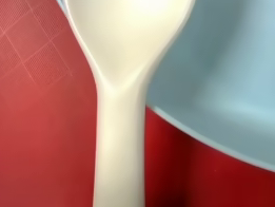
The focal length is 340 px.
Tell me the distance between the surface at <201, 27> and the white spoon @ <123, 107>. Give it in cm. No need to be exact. 4 cm.
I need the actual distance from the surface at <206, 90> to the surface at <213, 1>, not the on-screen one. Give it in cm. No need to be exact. 3 cm.
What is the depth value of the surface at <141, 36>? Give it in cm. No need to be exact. 9 cm.
